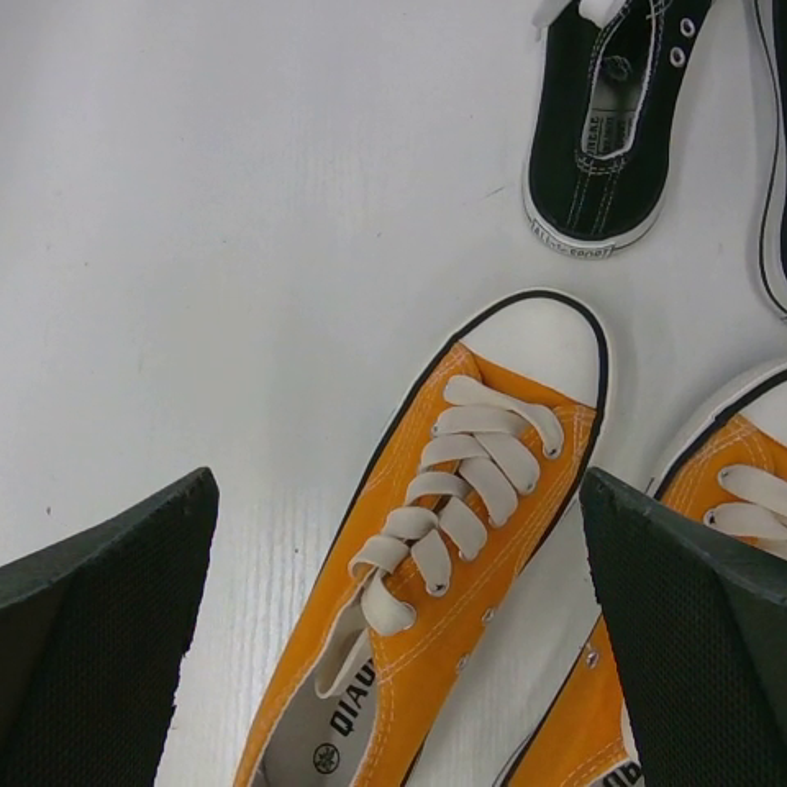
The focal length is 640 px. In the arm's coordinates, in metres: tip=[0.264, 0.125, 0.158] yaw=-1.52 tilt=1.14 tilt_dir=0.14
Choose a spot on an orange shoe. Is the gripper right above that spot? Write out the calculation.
Orange shoe: at (481, 458)
Spot straight below the gripper: (443, 514)
Gap right in the picture ~ 0.013 m
Gap up in the picture ~ 0.021 m
Picture right, in the arm's axes = (cos(yaw), sin(yaw)) = (cos(-1.52), sin(-1.52)) = (0.051, -0.999)
Picture up, in the arm's axes = (-sin(yaw), cos(yaw)) = (0.999, 0.051)
Move = gap right * picture right + gap up * picture up = 0.013 * (0.051, -0.999) + 0.021 * (0.999, 0.051) = (0.022, -0.012) m
Target = tip + move = (0.264, 0.125) + (0.022, -0.012) = (0.286, 0.113) m
Length of the move = sqrt(0.022**2 + (-0.012)**2) = 0.025 m
Lined up (within 0.02 m)? 0.025 >= 0.02, so no
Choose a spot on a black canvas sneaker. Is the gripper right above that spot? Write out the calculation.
Black canvas sneaker: at (615, 53)
Spot straight below the gripper: (443, 514)
Gap right in the picture ~ 0.079 m
Gap up in the picture ~ 0.196 m
Picture right, in the arm's axes = (cos(yaw), sin(yaw)) = (cos(-1.52), sin(-1.52)) = (0.051, -0.999)
Picture up, in the arm's axes = (-sin(yaw), cos(yaw)) = (0.999, 0.051)
Move = gap right * picture right + gap up * picture up = 0.079 * (0.051, -0.999) + 0.196 * (0.999, 0.051) = (0.200, -0.069) m
Target = tip + move = (0.264, 0.125) + (0.200, -0.069) = (0.464, 0.056) m
Length of the move = sqrt(0.200**2 + (-0.069)**2) = 0.212 m
Lined up (within 0.02 m)? 0.212 >= 0.02, so no
